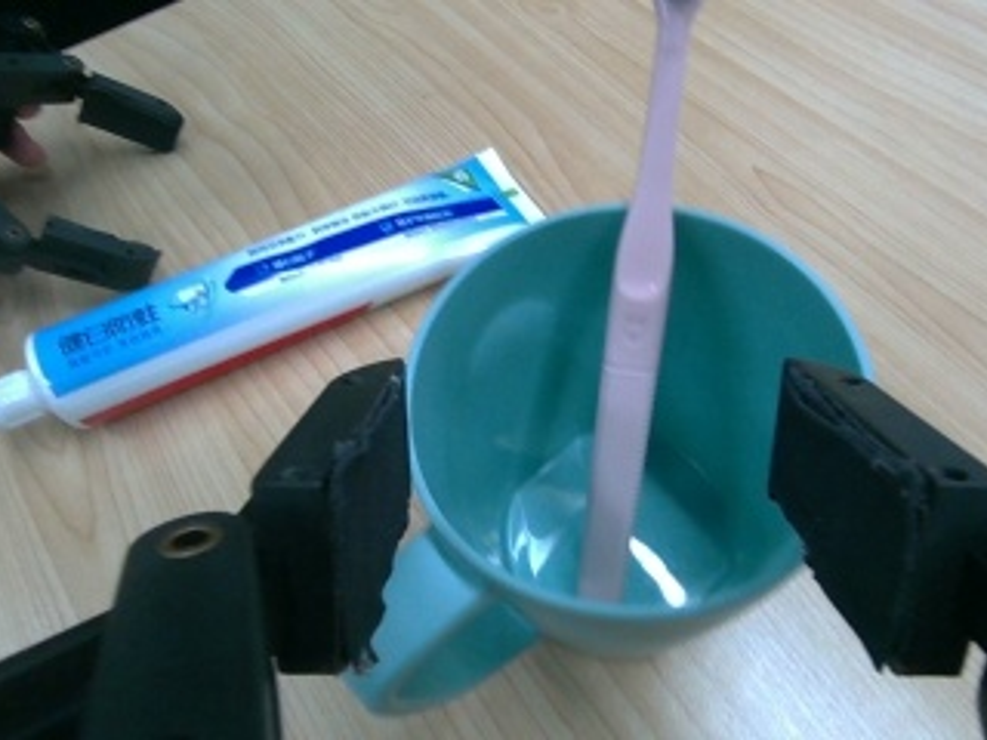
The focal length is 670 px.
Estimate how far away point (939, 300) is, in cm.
24.5
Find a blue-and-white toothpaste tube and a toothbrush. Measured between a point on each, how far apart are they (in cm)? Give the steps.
Blue-and-white toothpaste tube: at (183, 331), depth ≈ 23.1 cm
Toothbrush: at (643, 263), depth ≈ 14.2 cm
Offset across the image ≈ 14.5 cm
Depth offset = 23.1 − 14.2 = 8.9 cm
Total distance = √(offset across the image² + depth offset²) = √(14.5² + 8.9²) = 17.0 cm
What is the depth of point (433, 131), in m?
0.316
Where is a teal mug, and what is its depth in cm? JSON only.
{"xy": [501, 380], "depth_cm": 17.2}
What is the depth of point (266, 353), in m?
0.251
